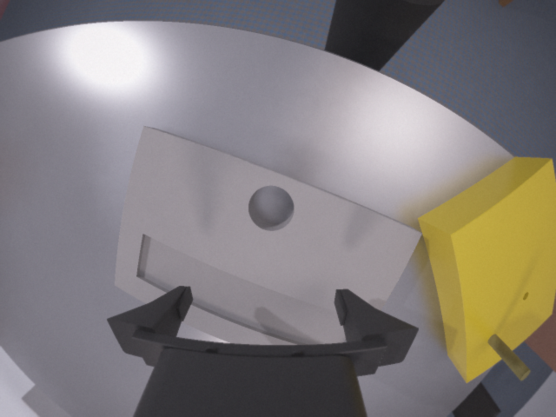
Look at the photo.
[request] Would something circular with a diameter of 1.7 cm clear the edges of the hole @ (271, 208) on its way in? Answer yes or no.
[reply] Yes.
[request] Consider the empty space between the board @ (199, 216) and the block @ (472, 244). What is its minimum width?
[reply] ~0.7 cm.
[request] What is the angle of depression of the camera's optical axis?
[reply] ~79°.
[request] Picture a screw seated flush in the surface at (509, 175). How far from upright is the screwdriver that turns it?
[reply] ~90°.
